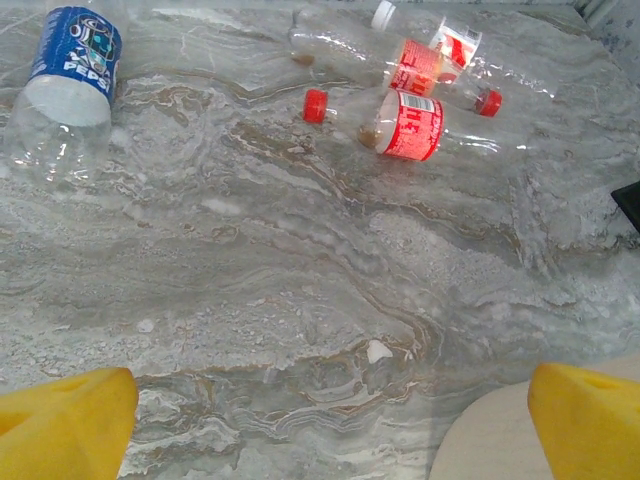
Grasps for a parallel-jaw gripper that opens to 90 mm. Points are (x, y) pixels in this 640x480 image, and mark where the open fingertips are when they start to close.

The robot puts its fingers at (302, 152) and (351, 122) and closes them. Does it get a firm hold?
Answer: No

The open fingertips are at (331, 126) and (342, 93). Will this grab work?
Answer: No

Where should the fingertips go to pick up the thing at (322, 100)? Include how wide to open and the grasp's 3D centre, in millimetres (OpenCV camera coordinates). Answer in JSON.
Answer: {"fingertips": [[289, 113], [331, 127]], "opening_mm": 43, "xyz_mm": [-14, -118, 384]}

